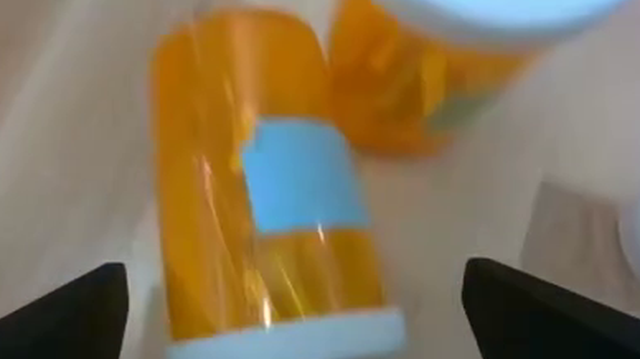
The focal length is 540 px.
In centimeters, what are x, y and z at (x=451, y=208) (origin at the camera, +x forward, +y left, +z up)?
(13.7, -3.2, -0.7)

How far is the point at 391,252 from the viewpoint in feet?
0.436

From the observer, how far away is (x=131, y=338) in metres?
0.120

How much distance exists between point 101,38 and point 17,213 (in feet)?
0.171

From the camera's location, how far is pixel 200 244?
8.8cm

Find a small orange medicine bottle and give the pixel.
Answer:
(264, 246)

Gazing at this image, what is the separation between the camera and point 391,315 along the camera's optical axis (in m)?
0.090

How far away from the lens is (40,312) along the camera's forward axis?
0.246 ft

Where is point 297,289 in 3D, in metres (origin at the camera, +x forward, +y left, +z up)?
(0.085, 0.004, -0.017)

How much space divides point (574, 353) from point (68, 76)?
0.421ft

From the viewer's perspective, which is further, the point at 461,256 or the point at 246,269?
the point at 461,256

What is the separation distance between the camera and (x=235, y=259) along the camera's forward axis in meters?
0.085

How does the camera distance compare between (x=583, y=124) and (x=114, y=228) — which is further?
(x=583, y=124)

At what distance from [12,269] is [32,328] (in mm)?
63

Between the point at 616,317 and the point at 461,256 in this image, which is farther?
the point at 461,256

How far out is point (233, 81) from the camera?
0.096m

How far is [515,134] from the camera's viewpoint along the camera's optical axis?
0.145 m
